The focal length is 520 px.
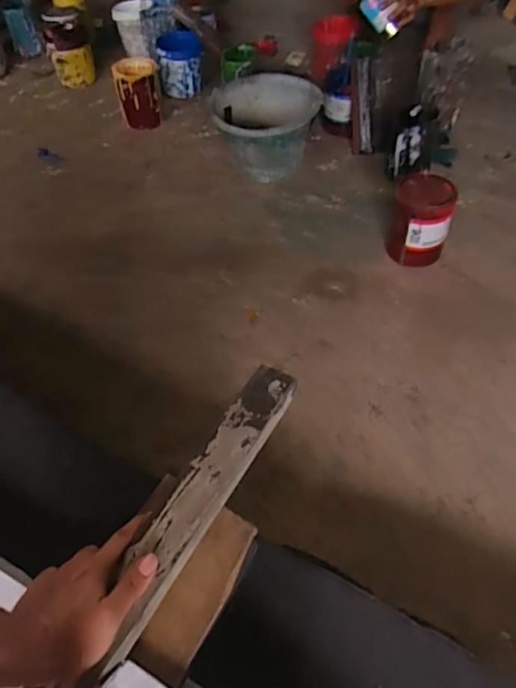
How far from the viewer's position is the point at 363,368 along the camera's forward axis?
0.864 m

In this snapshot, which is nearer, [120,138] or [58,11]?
[120,138]

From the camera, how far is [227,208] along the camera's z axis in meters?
1.144

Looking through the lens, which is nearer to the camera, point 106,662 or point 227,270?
point 106,662

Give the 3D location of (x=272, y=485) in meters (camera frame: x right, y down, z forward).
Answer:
(0.022, 0.211, 0.779)

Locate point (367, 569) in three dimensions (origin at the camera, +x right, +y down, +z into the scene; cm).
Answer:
(14.6, 30.1, 69.9)

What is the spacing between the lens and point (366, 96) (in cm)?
116.9

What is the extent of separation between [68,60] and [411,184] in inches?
39.18

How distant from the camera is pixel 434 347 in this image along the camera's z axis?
0.884m

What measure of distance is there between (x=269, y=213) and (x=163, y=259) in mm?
244

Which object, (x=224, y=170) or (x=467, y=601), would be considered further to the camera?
(x=224, y=170)

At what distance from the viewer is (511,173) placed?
1171mm

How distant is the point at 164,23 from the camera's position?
135.5cm

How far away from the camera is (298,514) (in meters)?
0.751

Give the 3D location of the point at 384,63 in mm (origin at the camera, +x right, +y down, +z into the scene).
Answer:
(282, -626, 1170)

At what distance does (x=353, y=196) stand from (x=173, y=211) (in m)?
0.397

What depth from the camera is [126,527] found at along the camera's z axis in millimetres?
522

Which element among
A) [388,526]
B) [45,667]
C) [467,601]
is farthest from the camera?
[388,526]

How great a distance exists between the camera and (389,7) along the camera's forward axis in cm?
124.8

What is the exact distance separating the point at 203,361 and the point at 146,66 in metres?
0.791

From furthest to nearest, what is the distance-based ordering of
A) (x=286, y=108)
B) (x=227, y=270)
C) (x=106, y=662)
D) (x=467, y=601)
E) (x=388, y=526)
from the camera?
(x=286, y=108), (x=227, y=270), (x=388, y=526), (x=467, y=601), (x=106, y=662)

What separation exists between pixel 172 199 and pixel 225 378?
0.512 meters

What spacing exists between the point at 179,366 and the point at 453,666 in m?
0.584
